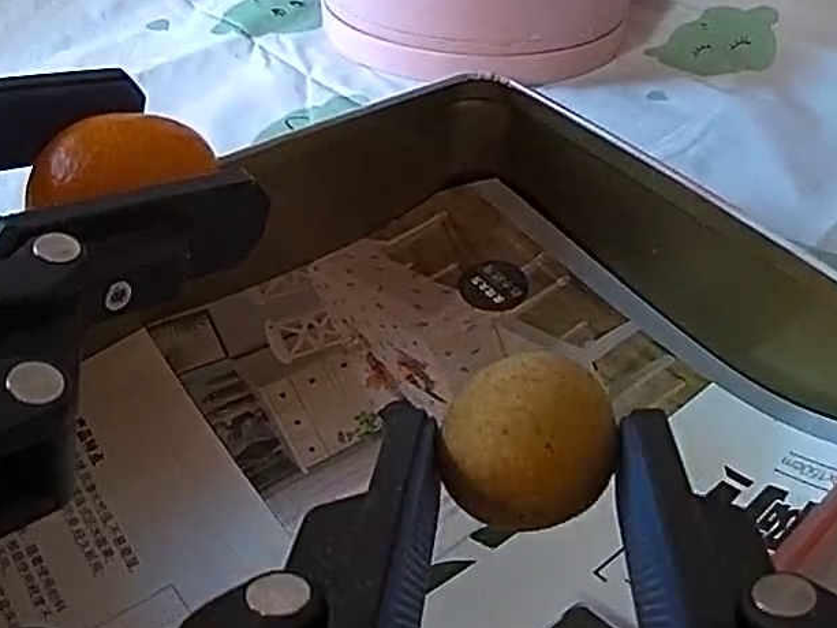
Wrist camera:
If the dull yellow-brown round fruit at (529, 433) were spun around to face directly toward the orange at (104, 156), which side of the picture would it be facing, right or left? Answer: Left.
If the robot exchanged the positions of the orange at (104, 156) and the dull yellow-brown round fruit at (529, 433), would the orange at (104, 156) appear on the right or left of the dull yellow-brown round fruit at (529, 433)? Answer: Right.
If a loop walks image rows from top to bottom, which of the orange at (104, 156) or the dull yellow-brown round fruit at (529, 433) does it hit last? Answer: The dull yellow-brown round fruit.
